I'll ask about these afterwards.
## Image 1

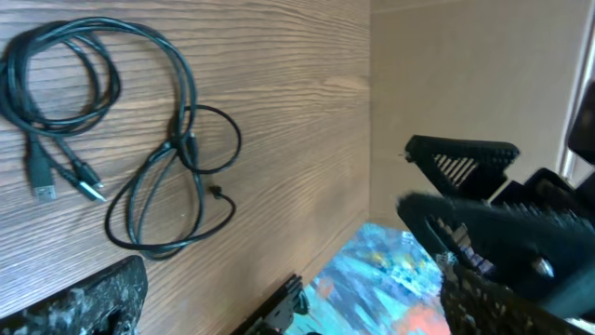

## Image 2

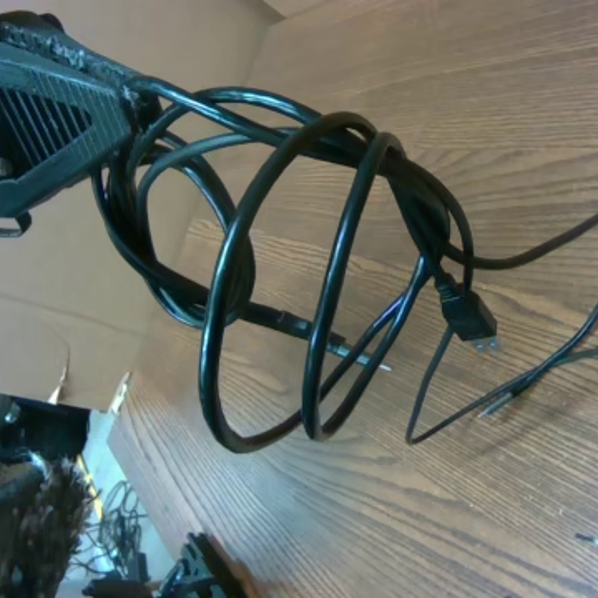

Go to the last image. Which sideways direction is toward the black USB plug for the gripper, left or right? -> right
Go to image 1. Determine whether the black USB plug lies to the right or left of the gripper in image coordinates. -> left
